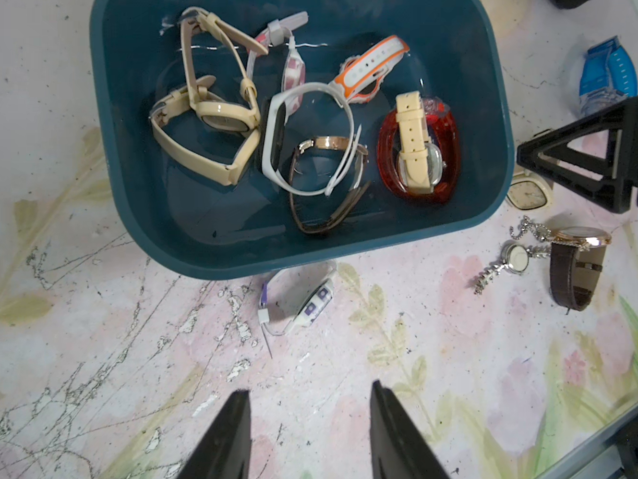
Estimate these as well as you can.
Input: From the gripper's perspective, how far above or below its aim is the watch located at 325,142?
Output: Up 4 cm
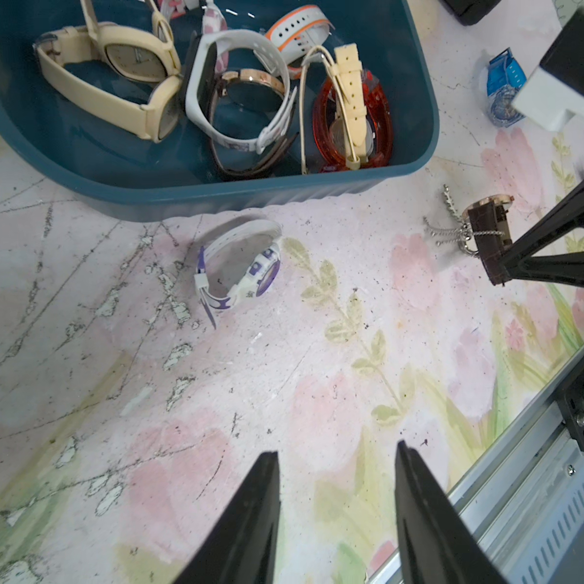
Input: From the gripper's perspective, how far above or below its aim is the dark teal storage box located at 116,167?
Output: Up 6 cm
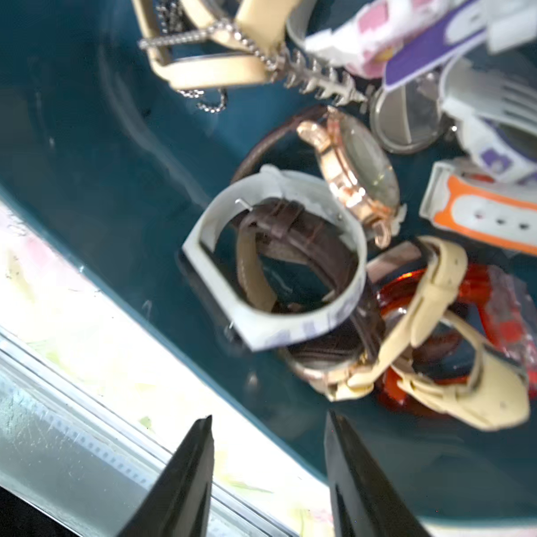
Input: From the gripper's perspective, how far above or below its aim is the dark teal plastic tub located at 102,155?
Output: Up 7 cm
